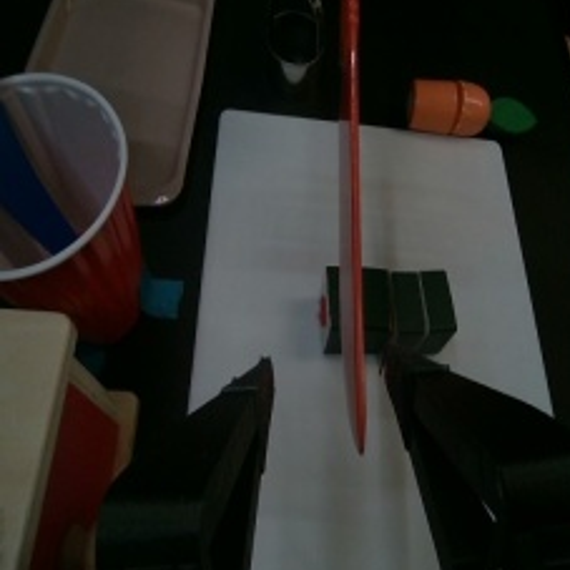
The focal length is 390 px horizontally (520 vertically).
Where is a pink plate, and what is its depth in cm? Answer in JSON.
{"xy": [111, 33], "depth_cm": 40.4}
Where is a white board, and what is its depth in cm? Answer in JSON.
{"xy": [277, 209], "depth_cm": 36.0}
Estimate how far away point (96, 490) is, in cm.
23.3
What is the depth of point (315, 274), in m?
0.343
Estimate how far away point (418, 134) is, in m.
0.407
